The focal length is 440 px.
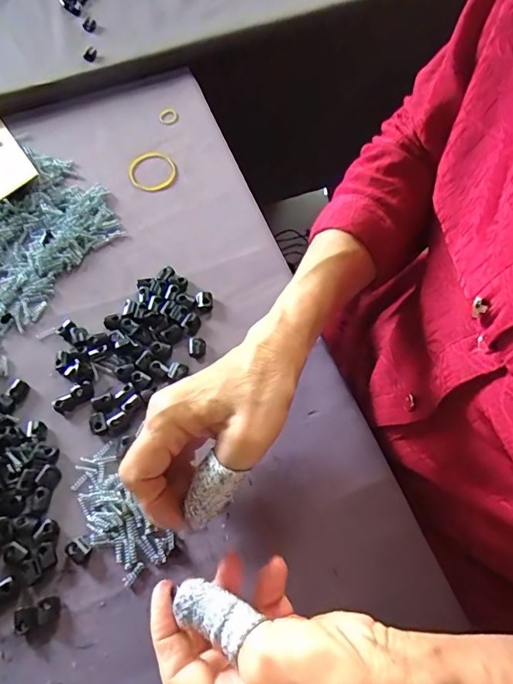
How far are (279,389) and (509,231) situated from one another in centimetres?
13.3

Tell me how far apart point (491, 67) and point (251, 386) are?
20.7cm

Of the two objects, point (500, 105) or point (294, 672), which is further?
point (500, 105)

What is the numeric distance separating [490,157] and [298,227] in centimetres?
82.8

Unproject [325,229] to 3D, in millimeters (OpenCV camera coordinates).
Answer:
(48, -78, 311)

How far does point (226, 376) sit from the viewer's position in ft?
0.780

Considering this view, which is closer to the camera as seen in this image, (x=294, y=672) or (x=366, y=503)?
(x=294, y=672)

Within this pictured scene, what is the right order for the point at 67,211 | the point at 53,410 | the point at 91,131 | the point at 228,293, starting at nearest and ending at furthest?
the point at 53,410, the point at 228,293, the point at 67,211, the point at 91,131

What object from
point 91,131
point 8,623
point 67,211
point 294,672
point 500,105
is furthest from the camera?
point 91,131

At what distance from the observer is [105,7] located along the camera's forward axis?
0.545m

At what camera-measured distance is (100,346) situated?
340 mm

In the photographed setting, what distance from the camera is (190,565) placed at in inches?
10.69

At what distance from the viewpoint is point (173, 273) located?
370 millimetres

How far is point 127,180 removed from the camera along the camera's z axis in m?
0.437

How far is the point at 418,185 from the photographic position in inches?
12.08

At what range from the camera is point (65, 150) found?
17.94 inches

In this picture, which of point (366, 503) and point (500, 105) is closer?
point (500, 105)

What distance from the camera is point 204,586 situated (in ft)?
0.714

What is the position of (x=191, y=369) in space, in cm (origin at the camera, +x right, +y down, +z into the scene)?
(-4.9, 2.1, 33.3)

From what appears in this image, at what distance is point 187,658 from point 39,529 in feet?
0.439

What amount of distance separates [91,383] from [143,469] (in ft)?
0.432

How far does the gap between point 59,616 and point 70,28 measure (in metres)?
0.608

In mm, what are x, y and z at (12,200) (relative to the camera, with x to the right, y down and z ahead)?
(-225, -131, 413)
